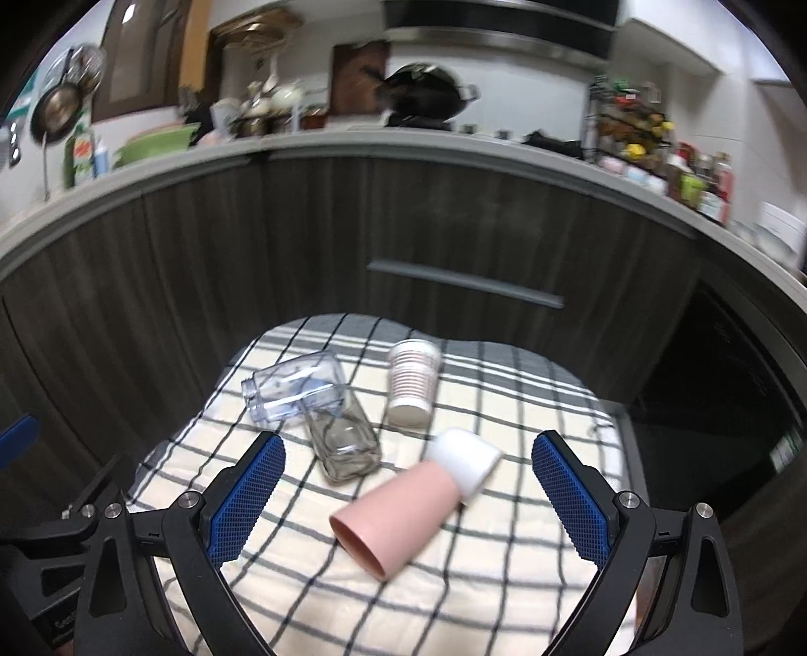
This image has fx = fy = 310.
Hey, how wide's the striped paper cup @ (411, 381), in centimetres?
about 6.2 cm
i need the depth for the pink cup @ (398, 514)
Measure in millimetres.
about 225 mm
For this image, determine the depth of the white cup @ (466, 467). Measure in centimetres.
about 27.1 cm
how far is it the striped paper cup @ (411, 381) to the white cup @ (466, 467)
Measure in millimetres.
about 129 mm
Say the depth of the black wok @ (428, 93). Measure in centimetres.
about 71.1 cm
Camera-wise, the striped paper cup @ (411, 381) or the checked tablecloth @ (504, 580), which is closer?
the checked tablecloth
